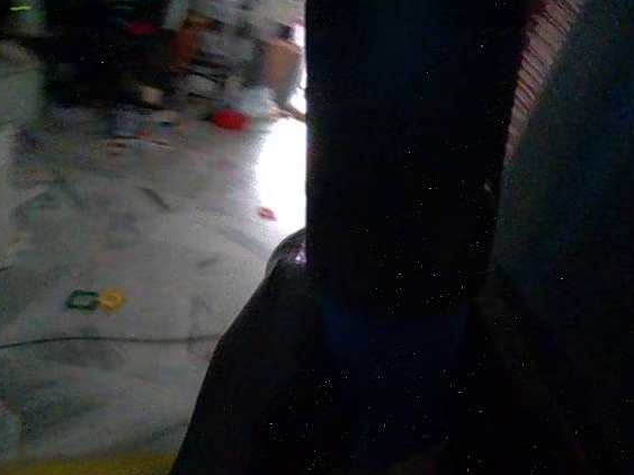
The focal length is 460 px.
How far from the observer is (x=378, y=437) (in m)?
0.068

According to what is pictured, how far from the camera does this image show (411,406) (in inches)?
2.59

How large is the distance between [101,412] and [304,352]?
1.088m

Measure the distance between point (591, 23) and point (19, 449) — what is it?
114.7cm

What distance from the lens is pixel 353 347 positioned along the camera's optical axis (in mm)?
63

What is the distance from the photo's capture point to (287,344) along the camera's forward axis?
61mm

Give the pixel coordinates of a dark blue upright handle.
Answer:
(411, 125)

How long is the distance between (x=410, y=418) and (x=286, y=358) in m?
0.021

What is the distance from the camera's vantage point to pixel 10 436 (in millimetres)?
908

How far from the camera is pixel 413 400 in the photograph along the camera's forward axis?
2.57 inches

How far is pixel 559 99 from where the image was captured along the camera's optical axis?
1.824 ft

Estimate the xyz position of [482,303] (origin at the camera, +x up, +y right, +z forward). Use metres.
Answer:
(-0.010, 0.024, 0.066)

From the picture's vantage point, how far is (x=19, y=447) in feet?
2.939

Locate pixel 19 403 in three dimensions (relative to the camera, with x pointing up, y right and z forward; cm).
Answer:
(-33.3, -59.8, 96.1)
